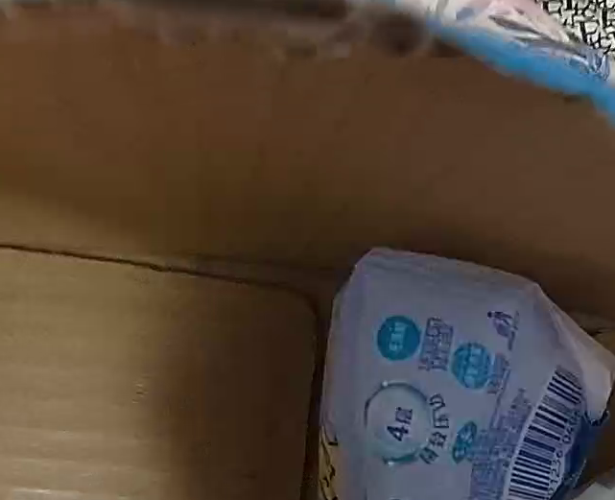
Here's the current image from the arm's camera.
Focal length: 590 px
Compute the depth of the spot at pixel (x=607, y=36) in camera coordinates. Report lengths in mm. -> 628
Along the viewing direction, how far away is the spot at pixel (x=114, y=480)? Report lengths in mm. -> 139
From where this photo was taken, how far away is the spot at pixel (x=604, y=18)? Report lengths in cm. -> 61.7
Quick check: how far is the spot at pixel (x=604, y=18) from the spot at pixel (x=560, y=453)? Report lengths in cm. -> 68.5
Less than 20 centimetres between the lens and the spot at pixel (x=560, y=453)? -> yes
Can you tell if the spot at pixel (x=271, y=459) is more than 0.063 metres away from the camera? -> yes
